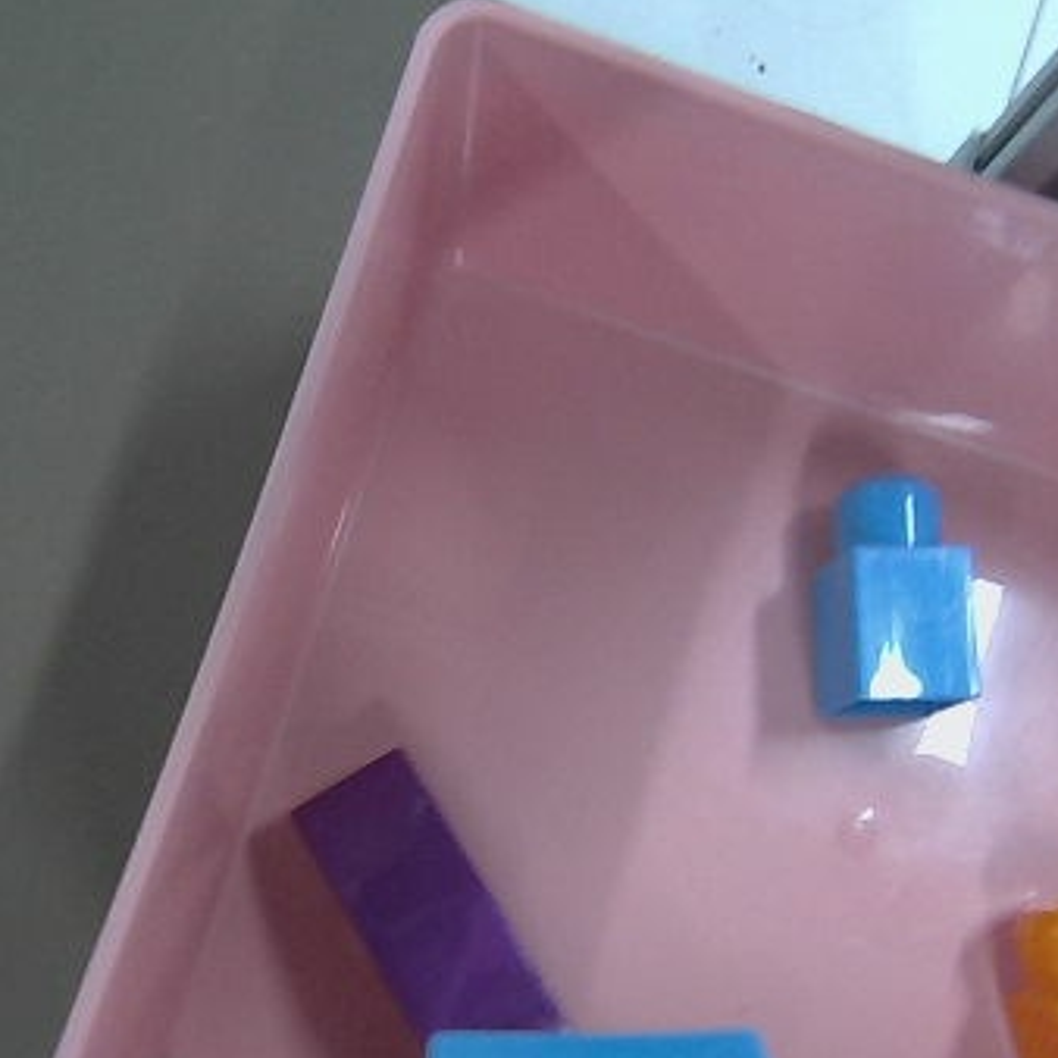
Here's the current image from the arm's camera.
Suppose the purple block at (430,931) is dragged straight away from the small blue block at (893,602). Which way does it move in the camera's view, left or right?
left
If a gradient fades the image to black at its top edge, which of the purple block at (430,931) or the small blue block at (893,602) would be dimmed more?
the small blue block
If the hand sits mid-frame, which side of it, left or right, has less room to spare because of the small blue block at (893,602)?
right
